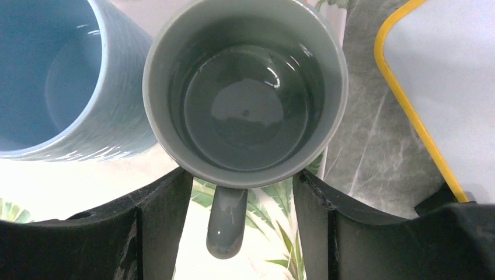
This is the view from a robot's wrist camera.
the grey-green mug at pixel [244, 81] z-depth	14.0 centimetres
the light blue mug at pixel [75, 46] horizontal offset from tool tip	left: 12.1 centimetres
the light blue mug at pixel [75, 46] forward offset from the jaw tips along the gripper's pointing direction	8.4 centimetres
